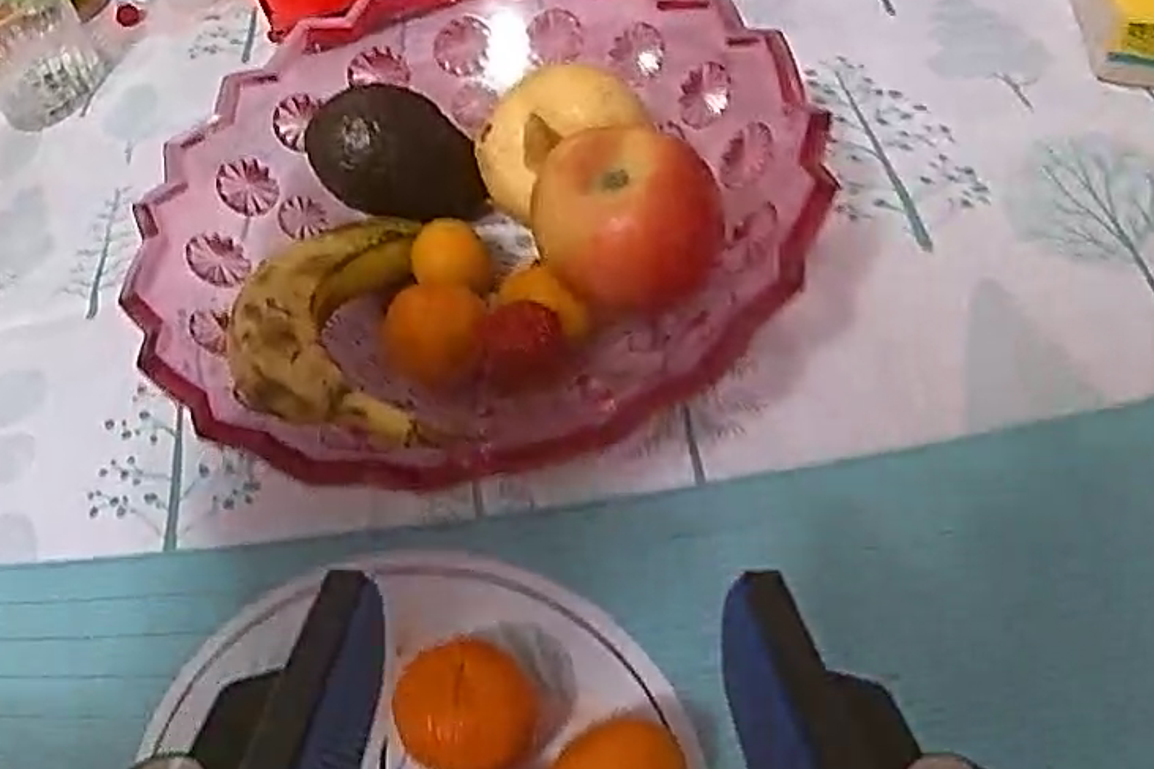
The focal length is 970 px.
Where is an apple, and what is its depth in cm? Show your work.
Pixel: (622, 207)
Endpoints: (531, 219), (722, 219)
Size in the image = 722 − 531 = 191 px
Actual size ≈ 6.7 cm
Depth = focal length × actual size ÷ size in the image = 970 × 6.7 ÷ 191 = 34.0 cm
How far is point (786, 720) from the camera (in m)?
0.091
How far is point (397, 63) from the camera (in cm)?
44.6
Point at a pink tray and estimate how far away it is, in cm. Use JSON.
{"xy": [236, 193], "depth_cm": 40.8}
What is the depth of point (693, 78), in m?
0.402
